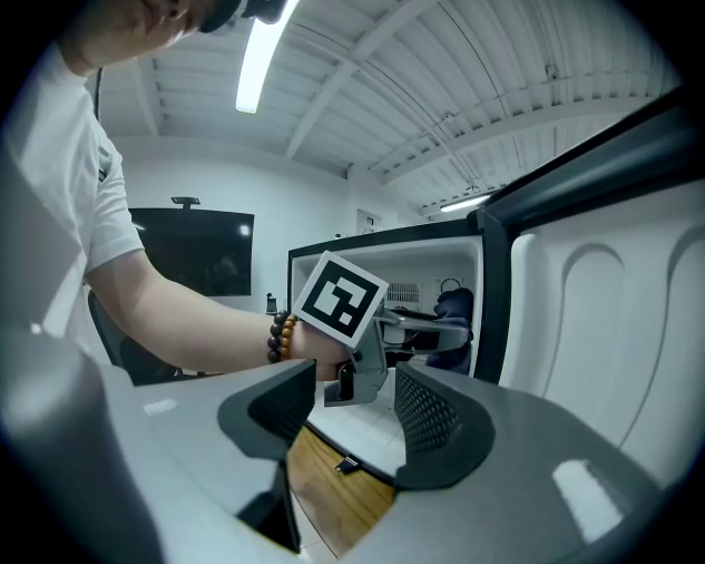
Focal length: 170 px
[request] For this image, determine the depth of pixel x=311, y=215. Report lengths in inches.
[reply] I'd estimate 80.0 inches.
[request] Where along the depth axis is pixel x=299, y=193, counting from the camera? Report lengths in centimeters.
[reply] Close to 194.0 centimeters.
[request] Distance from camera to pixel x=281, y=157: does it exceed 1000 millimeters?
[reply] Yes.
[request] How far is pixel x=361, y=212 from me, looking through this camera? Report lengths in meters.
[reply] The camera is 2.327 meters from pixel x=361, y=212.
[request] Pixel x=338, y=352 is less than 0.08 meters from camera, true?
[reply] No.
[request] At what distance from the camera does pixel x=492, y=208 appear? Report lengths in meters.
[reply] Close to 0.101 meters.
